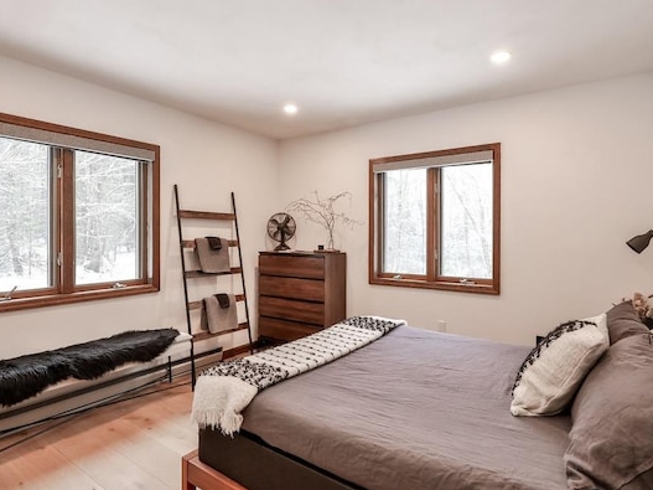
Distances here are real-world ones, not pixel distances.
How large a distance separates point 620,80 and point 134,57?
341cm

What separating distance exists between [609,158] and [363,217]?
2154 millimetres

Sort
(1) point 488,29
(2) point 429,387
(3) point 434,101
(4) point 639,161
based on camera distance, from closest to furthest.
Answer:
(2) point 429,387 < (1) point 488,29 < (4) point 639,161 < (3) point 434,101

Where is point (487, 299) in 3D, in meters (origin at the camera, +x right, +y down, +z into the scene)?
(1.41, 0.48, 3.33)

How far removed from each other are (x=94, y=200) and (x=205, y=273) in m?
1.08

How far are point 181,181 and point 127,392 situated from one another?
187cm

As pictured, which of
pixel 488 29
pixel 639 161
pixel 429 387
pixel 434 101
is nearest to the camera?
pixel 429 387

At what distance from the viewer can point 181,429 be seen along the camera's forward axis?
8.76 feet

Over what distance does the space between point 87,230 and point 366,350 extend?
239 centimetres

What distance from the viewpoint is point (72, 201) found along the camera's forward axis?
3032mm

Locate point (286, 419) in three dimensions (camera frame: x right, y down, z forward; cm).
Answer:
(-16, 71, 159)

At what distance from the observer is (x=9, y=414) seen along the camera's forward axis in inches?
102

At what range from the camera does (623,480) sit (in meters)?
0.98

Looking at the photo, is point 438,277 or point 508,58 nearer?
point 508,58

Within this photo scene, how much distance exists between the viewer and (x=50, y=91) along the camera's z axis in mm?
2842

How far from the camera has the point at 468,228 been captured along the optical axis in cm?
353

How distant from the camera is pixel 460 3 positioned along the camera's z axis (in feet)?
6.41

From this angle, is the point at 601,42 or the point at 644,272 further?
the point at 644,272

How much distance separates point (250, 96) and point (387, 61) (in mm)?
1245

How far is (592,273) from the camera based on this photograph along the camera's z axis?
2.88 meters

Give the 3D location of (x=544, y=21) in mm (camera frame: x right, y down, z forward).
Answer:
(1207, -1232, 2095)

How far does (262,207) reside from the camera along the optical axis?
4557 millimetres

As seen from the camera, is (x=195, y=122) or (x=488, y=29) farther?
(x=195, y=122)
